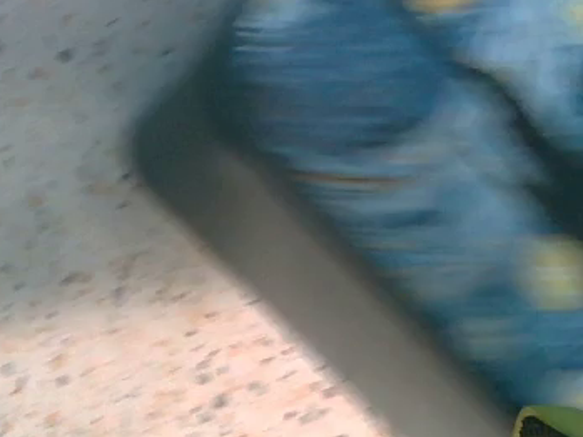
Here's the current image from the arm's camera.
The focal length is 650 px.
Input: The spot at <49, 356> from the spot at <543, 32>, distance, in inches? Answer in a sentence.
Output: The straight-line distance between the spot at <49, 356> and the spot at <543, 32> is 4.6 inches.
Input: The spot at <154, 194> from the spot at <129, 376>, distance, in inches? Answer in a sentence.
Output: The straight-line distance between the spot at <154, 194> and the spot at <129, 376> is 1.7 inches.
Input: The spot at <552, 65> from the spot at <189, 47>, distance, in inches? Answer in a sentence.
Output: The straight-line distance between the spot at <552, 65> and the spot at <189, 47> is 3.3 inches.
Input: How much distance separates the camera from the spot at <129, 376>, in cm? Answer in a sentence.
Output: The spot at <129, 376> sits 14.7 centimeters from the camera.
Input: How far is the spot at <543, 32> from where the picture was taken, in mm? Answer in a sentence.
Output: In camera coordinates, the spot at <543, 32> has a depth of 107 millimeters.
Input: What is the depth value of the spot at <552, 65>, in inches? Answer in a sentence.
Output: The spot at <552, 65> appears at a camera distance of 4.2 inches.
